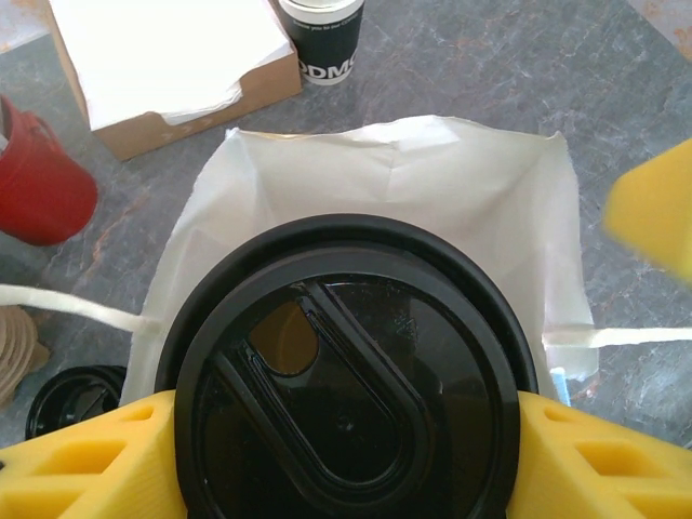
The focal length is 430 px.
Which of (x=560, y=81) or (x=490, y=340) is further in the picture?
(x=560, y=81)

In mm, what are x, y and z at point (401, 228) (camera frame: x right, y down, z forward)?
(14, -7, 97)

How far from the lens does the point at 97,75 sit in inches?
16.41

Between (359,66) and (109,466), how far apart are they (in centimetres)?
47.9

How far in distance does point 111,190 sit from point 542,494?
0.455 metres

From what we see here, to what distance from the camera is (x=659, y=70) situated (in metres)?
0.469

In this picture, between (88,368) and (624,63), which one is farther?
(624,63)

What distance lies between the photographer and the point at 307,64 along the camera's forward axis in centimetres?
43.2

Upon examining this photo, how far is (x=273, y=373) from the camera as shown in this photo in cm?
9.0

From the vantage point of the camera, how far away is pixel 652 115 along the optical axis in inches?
17.81

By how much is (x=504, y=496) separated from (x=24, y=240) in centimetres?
46.3

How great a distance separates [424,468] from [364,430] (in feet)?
0.045

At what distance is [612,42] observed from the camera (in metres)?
0.480

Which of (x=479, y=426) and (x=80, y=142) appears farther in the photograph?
(x=80, y=142)

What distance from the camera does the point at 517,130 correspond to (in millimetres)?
447

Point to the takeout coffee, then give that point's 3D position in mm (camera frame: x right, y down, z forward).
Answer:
(346,378), at (1, 25, 89)

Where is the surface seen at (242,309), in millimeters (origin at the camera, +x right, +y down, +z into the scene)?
(-20, 10, 86)

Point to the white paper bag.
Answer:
(400,184)

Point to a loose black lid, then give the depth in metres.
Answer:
(65, 395), 0.324 metres

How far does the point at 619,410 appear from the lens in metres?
0.366
